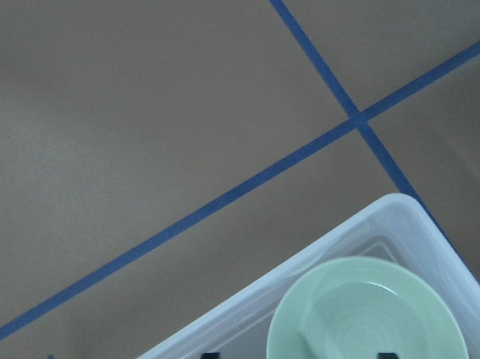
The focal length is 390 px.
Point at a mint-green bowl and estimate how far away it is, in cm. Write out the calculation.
Location: (356, 307)
Endpoints: (278, 307), (447, 307)
Apparent span = 447 - 278 = 169 px
True span ≈ 11.5 cm
Depth = focal length × true span / apparent span = 390 × 11.5 / 169 = 26.5 cm
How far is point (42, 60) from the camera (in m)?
0.40
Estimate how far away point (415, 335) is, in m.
0.27
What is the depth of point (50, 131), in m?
0.38
